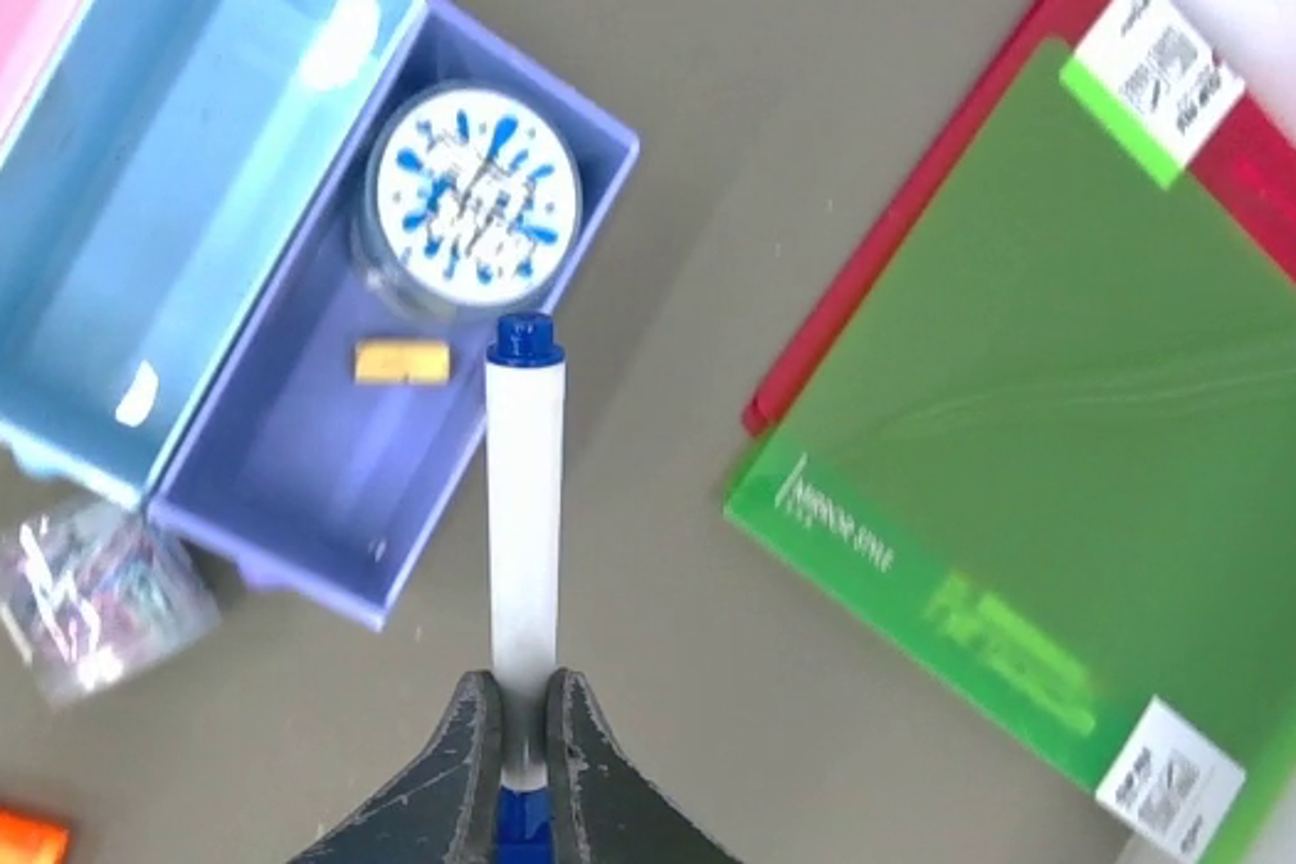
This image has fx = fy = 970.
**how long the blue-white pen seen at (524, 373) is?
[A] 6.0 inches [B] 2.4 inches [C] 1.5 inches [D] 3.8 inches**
B

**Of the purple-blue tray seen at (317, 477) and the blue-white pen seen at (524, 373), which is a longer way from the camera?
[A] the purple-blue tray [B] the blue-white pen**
A

